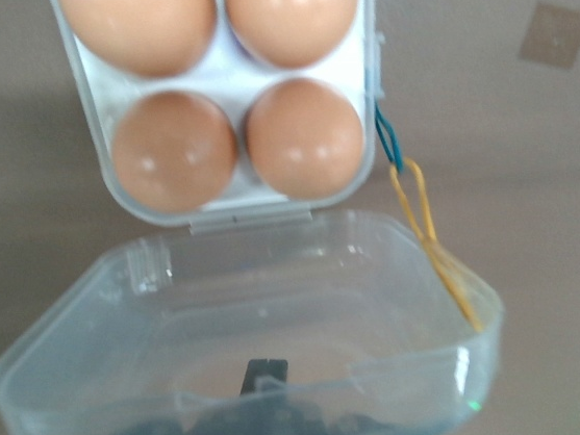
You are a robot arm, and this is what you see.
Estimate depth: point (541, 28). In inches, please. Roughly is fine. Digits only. 7
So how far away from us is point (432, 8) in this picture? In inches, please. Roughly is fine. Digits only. 7
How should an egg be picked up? Grip it gently around its sides and lift it slowly straight up, since the shell can crack easily.
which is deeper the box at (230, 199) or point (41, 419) box at (230, 199)
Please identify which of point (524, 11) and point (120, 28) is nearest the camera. point (120, 28)
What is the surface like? It is a plain, brownish-grey surface with a small darker brown square patch on it.
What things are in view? There are brown eggs in an open clear plastic container, with a blue and a yellow rubber band looped at its side.
